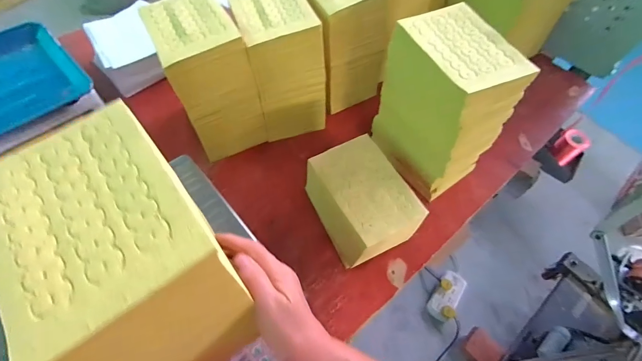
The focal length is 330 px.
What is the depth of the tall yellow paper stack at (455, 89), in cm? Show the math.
Opposite edges: (495, 30), (385, 155)
True size ~ 27.0 cm
Size in pixels = sqrt((495 - 385)**2 + (155 - 30)**2) = 167 px
Depth = focal length * true size / size in pixels = 330 * 27.0 / 167 = 53.4 cm
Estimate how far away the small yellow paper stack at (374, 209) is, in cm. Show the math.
Opposite edges: (336, 146), (389, 249)
True size ~ 18.5 cm
Size in pixels = sqrt((389 - 336)**2 + (249 - 146)**2) = 116 px
Depth = focal length * true size / size in pixels = 330 * 18.5 / 116 = 52.6 cm
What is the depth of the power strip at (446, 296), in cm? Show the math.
Opposite edges: (459, 274), (435, 319)
True size ~ 20.7 cm
Size in pixels = sqrt((459 - 435)**2 + (319 - 274)**2) = 51 px
Depth = focal length * true size / size in pixels = 330 * 20.7 / 51 = 133.9 cm
